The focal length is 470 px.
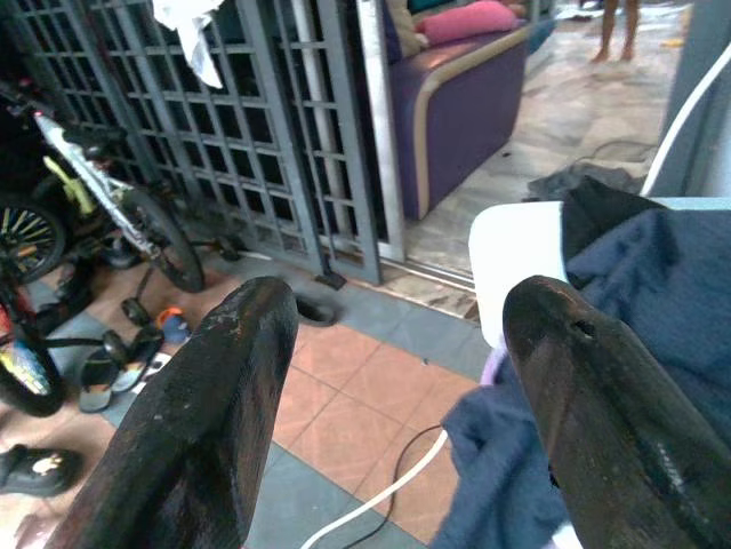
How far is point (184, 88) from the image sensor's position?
4.253 feet

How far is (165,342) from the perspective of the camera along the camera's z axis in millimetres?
1245

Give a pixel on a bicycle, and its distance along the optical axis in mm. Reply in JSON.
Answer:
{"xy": [120, 211], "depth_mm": 1368}

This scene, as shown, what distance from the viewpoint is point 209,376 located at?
2.53 inches

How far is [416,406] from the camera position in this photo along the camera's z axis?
39.48 inches

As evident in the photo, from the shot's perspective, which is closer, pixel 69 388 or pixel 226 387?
pixel 226 387

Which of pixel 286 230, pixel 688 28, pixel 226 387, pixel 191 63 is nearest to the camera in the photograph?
pixel 226 387

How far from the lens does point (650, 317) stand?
255 millimetres

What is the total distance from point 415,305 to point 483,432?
3.159 ft

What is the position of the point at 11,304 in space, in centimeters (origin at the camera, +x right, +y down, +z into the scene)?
(-85.8, 7.9, 110.2)

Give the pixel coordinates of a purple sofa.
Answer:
[468, 85]

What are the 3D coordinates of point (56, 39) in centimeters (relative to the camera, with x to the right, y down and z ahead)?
(-101.8, -75.5, 149.8)

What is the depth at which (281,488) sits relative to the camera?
912mm

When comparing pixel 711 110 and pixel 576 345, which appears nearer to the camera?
pixel 576 345

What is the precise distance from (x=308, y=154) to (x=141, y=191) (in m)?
0.486

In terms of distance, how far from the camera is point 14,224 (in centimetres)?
145.7

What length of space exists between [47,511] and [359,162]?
986mm

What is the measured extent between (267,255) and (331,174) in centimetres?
41.3

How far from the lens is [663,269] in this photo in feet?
0.882
